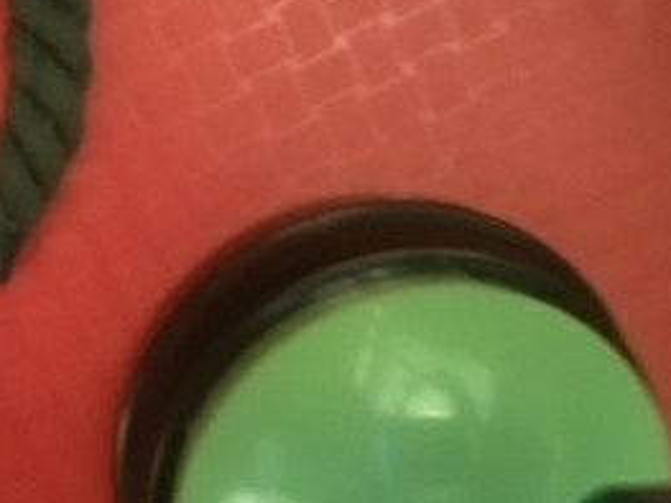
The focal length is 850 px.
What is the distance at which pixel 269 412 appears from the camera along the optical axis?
4.11 inches

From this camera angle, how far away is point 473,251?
11.7 centimetres

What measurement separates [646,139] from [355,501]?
0.260ft

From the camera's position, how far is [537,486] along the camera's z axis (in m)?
0.111

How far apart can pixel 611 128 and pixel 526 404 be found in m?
0.055

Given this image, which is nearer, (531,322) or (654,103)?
(531,322)

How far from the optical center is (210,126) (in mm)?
130

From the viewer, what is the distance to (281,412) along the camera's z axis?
0.105 m

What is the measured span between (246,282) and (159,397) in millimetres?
21

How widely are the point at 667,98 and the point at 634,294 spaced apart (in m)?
0.032

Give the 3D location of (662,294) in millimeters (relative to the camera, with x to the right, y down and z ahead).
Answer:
(55, 7, 149)

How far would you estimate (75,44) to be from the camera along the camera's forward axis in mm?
115

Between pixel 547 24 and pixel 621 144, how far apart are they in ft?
0.076

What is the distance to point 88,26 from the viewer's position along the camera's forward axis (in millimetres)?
119

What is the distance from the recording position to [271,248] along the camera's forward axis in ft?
0.406

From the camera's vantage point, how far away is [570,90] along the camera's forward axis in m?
0.141

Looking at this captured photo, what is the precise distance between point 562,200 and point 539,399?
44mm

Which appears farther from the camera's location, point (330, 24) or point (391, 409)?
point (330, 24)

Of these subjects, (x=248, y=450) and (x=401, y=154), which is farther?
(x=401, y=154)

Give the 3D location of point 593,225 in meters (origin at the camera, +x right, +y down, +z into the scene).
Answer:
(0.042, -0.004, 0.145)

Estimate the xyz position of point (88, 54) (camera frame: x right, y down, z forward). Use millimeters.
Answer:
(-35, -28, 118)
